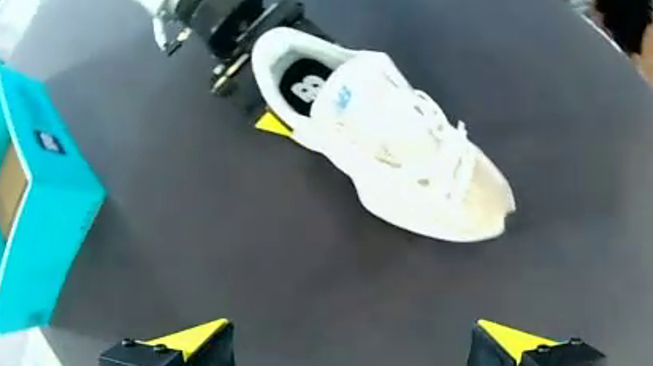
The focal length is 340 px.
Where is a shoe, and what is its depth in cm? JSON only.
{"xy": [347, 105], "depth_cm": 26.4}
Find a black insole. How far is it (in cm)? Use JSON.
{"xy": [305, 76], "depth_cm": 33.3}
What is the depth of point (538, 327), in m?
0.329
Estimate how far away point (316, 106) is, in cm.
27.1
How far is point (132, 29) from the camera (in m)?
0.407
